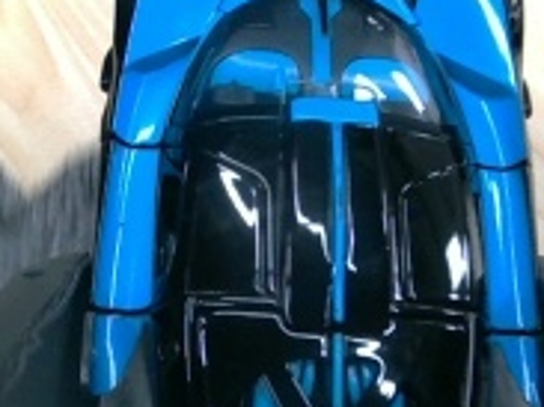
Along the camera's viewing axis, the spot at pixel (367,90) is 3.3 in out.
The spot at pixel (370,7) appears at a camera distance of 3.7 in.
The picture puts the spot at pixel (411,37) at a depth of 3.6 in.
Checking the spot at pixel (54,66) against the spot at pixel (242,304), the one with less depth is the spot at pixel (242,304).
